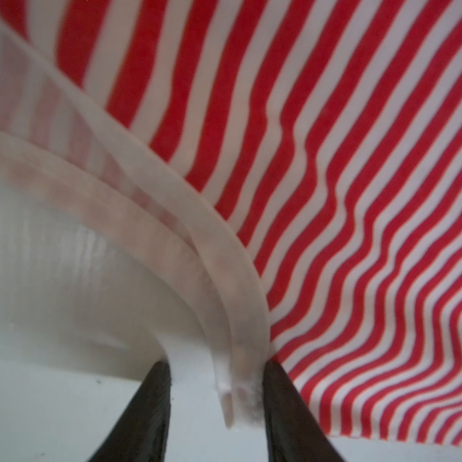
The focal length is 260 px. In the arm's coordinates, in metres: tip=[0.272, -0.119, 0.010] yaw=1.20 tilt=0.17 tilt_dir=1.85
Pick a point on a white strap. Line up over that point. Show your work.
White strap: pixel (244, 320)
Spot straight below the gripper: (214, 379)
Offset right in the picture ≈ 0.010 m
Offset up in the picture ≈ 0.025 m
Picture right, in the arm's axes = (cos(yaw), sin(yaw)) = (cos(1.20), sin(1.20)) = (0.362, 0.932)
Picture up, in the arm's axes = (-sin(yaw), cos(yaw)) = (-0.932, 0.362)
Move = offset right × picture right + offset up × picture up = 0.010 × (0.362, 0.932) + 0.025 × (-0.932, 0.362) = (-0.020, 0.018) m
New position = tip + move = (0.272, -0.119) + (-0.020, 0.018) = (0.252, -0.101) m
Distance to move = √((-0.020)² + 0.018²) = 0.027 m
Already lined up (within 0.02 m)? 0.027 ≥ 0.02, so no
